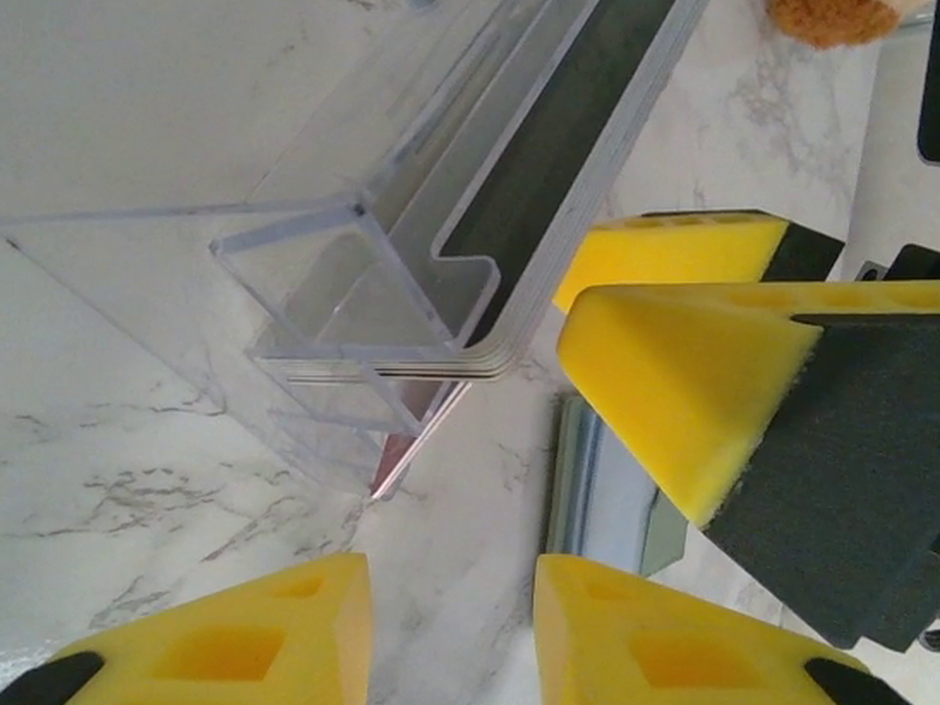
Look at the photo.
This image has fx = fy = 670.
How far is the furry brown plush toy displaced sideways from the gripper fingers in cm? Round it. The off-center distance of the furry brown plush toy from the gripper centerline is 21 centimetres to the right.
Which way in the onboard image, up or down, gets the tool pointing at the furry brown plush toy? To aim directly at the furry brown plush toy, the end effector must shift, in its own camera frame, up.
